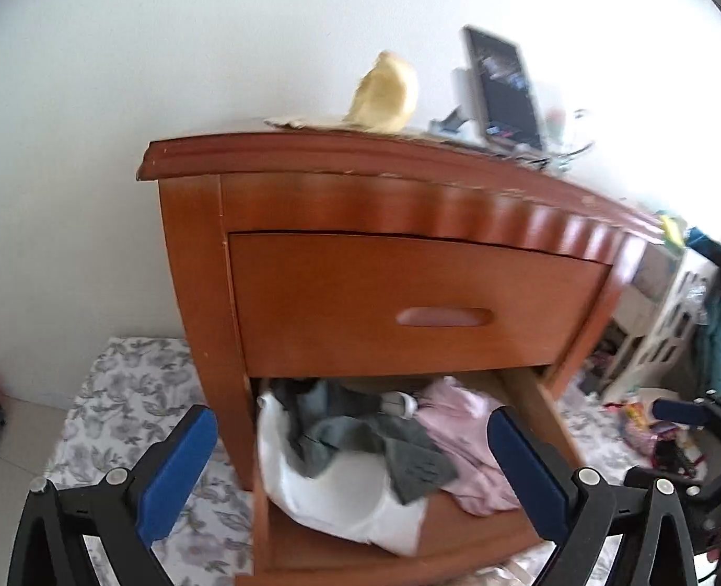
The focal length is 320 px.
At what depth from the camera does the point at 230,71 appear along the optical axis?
425mm

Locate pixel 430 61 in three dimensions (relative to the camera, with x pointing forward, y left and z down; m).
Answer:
(0.463, -0.129, -0.423)

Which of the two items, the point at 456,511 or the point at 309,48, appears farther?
the point at 309,48

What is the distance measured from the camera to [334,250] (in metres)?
0.232

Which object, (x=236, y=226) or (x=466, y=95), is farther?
(x=466, y=95)

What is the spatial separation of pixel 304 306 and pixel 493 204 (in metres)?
0.169

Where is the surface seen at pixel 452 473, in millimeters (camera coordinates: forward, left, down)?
(305, -104, 198)

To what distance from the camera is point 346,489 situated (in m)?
0.272

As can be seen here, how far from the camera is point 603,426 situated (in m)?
0.570

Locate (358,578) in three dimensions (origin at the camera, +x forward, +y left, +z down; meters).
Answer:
(0.150, 0.000, 0.189)

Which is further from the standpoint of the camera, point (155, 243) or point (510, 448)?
point (155, 243)

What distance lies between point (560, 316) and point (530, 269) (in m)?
0.091

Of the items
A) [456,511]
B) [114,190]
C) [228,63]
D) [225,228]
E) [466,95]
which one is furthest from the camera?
[114,190]

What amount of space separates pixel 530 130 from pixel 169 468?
1.147 feet

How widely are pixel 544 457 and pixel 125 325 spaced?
0.876m

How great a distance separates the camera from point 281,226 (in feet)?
0.700

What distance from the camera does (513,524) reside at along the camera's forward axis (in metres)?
0.259

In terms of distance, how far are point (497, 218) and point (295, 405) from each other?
0.842ft

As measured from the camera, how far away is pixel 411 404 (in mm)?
328

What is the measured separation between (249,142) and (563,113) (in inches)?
15.59

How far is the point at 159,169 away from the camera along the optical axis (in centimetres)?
15.5

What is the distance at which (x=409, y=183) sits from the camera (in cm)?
20.6

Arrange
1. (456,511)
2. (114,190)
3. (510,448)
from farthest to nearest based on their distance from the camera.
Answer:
(114,190)
(456,511)
(510,448)
